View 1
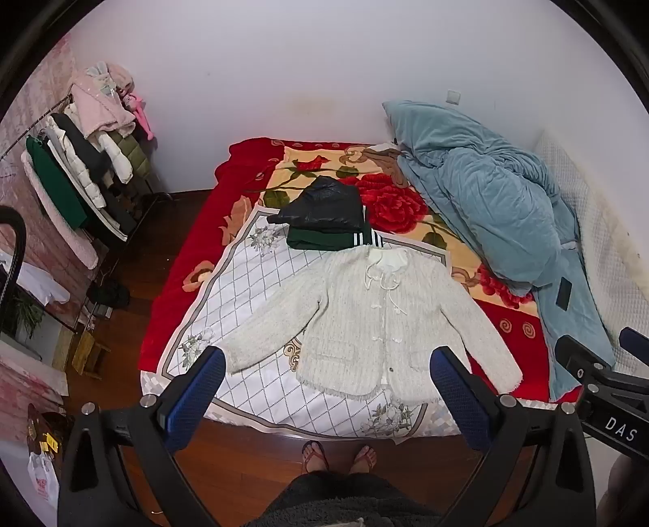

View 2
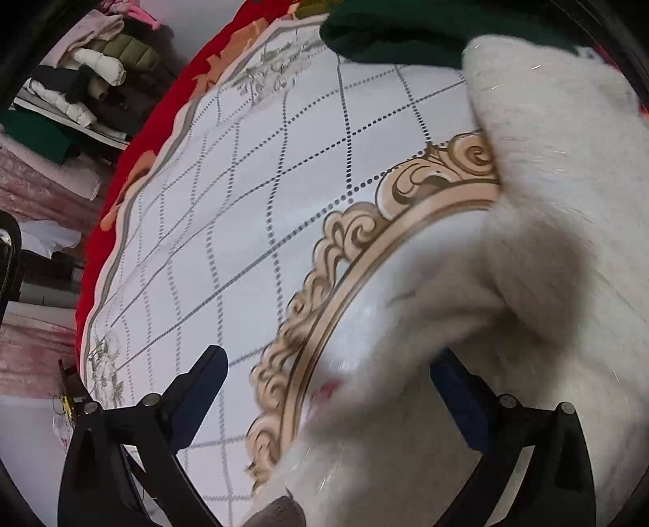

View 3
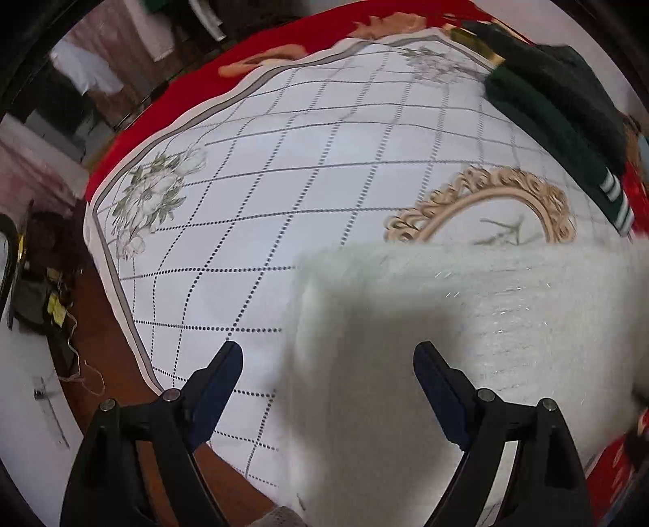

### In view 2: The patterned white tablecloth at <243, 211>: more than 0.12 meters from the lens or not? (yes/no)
Yes

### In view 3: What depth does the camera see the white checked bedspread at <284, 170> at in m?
About 0.199 meters from the camera.

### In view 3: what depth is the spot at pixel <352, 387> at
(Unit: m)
0.151 meters, roughly.

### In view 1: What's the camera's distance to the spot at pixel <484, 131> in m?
Looks like 0.826 meters.

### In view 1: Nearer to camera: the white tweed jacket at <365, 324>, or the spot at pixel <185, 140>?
The white tweed jacket at <365, 324> is nearer.

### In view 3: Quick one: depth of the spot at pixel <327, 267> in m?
Roughly 0.171 meters from the viewpoint.

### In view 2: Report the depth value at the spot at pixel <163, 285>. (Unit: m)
Somewhere near 0.189 meters.

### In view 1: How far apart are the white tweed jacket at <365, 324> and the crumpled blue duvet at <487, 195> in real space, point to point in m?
That's roughly 0.591 meters.

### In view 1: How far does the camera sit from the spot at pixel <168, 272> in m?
That's 1.290 meters.

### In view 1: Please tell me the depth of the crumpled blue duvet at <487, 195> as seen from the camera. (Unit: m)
Maybe 0.668 meters.

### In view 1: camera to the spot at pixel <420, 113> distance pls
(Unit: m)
Estimated at 0.826 meters.

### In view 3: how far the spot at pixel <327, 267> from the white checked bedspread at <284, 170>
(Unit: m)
Roughly 0.095 meters in a straight line.

